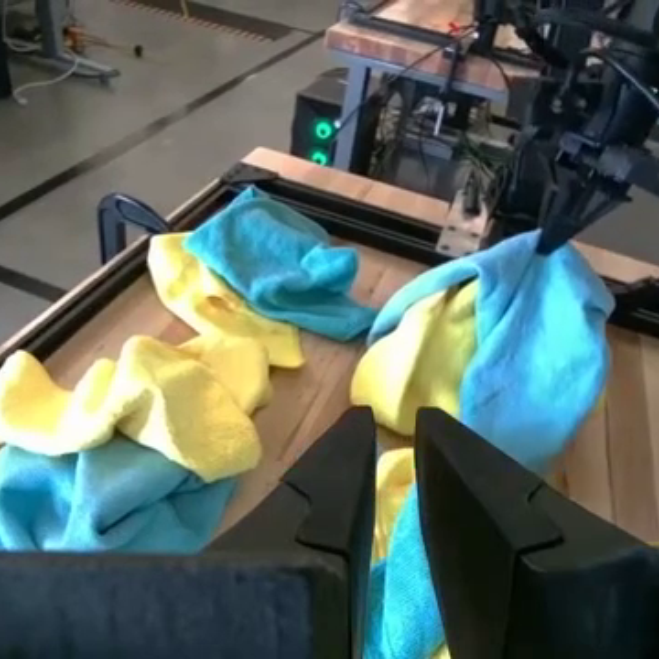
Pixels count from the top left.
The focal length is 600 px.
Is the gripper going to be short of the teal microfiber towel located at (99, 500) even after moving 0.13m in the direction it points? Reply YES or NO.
YES
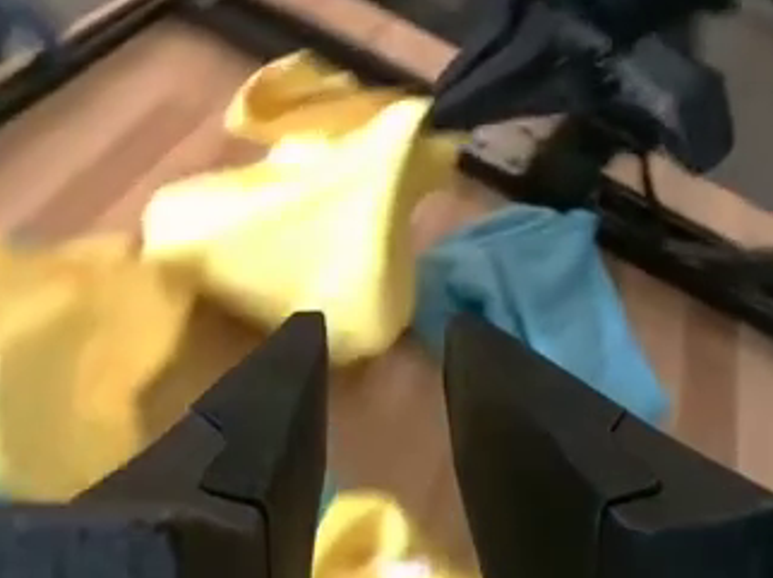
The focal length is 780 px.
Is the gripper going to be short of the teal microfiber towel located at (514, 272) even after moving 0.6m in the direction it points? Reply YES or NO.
NO
